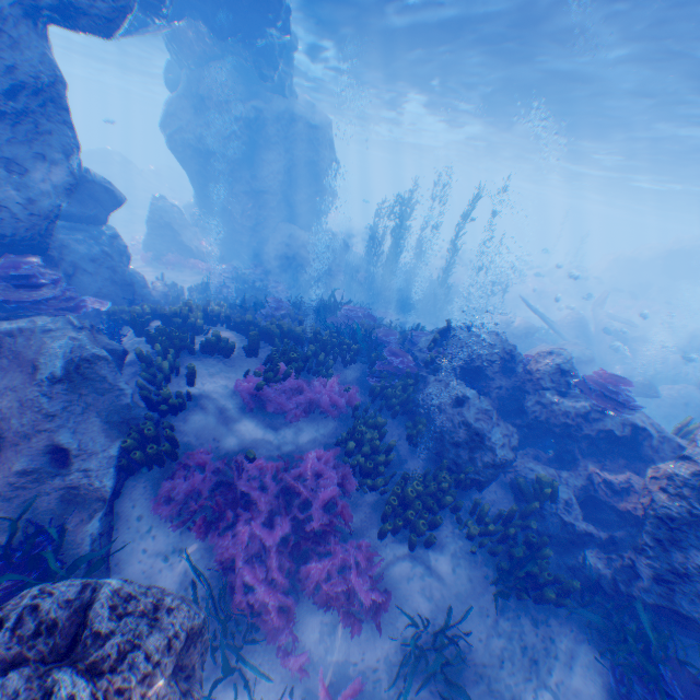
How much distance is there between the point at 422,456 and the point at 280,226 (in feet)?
60.3

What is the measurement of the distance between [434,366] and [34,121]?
37.7 ft

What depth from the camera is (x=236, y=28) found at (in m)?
14.1

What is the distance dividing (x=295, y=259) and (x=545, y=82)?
50.9 ft

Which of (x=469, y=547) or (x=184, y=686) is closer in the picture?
(x=184, y=686)

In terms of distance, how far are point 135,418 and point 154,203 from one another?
18.1 metres

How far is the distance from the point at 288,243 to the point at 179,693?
2121 cm

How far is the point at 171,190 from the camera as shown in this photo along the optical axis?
138 ft

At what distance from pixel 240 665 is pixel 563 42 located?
67.0 feet

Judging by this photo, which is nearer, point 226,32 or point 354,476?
point 354,476

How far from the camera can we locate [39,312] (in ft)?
25.7

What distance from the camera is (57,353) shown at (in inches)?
225

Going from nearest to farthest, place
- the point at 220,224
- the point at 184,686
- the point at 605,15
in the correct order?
the point at 184,686 → the point at 605,15 → the point at 220,224

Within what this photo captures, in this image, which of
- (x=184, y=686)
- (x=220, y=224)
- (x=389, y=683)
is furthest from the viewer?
(x=220, y=224)

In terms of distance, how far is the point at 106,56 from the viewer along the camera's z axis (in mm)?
34094

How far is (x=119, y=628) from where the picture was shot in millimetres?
2936

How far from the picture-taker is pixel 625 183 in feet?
116

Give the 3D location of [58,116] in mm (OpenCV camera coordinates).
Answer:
(-7268, -5822, 8727)

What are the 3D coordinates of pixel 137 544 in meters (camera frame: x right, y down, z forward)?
(-3.37, 3.07, 5.54)

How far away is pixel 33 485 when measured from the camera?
523cm

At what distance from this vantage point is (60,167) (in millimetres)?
8750

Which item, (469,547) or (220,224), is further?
(220,224)

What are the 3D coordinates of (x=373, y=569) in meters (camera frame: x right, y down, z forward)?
(0.41, 3.82, 6.10)
